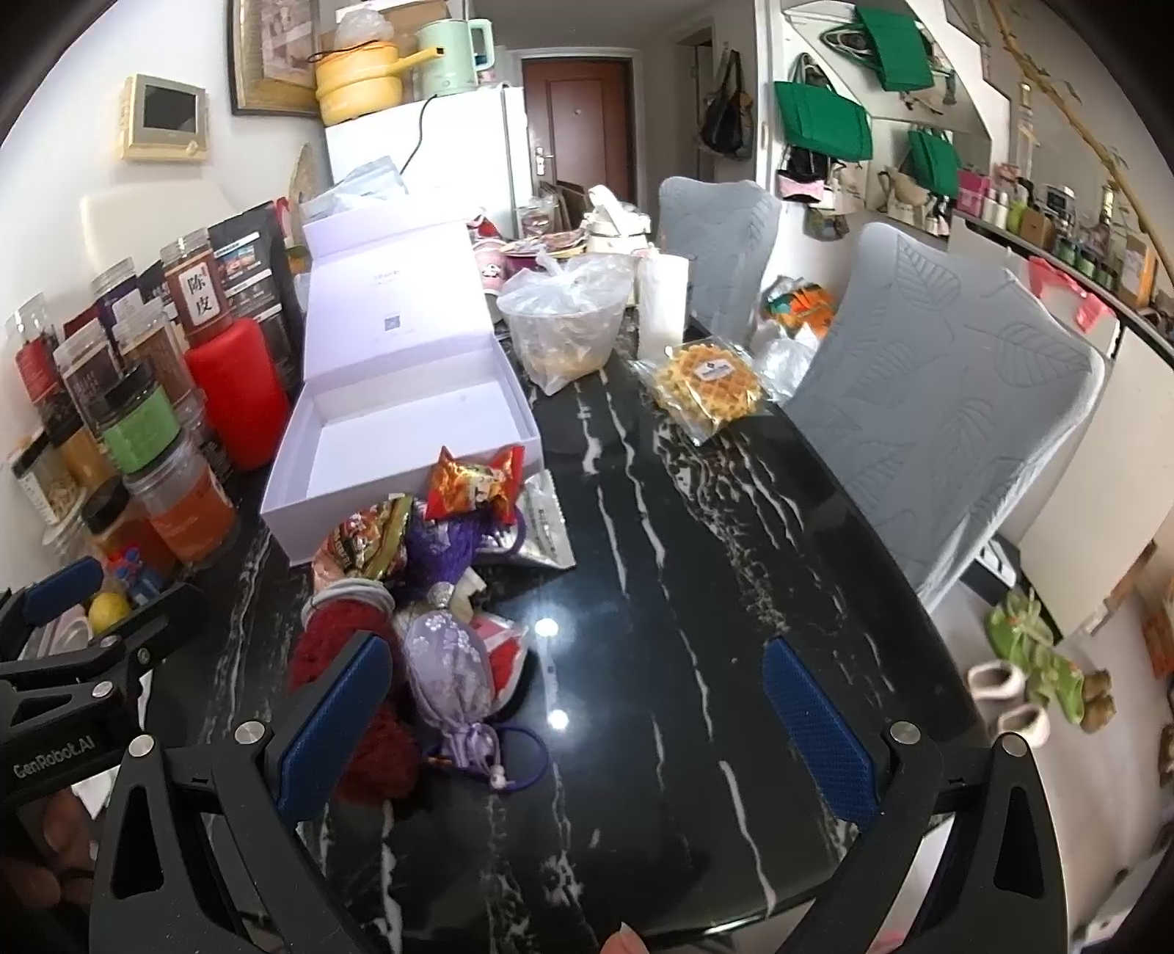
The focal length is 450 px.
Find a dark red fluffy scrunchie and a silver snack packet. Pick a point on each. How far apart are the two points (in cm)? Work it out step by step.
Dark red fluffy scrunchie: at (385, 763), depth: about 16.7 cm
Silver snack packet: at (536, 541), depth: about 29.1 cm
Gap in the image plane: about 11.0 cm
Depth gap = 29.1 - 16.7 = 12.4 cm
Total distance = sqrt(gap in the image plane^2 + depth gap^2) = sqrt(11.0^2 + 12.4^2) = 16.6 cm
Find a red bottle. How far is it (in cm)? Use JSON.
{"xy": [234, 372], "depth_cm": 34.1}
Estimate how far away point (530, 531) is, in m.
0.290
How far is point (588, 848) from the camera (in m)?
0.173
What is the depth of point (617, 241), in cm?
56.4
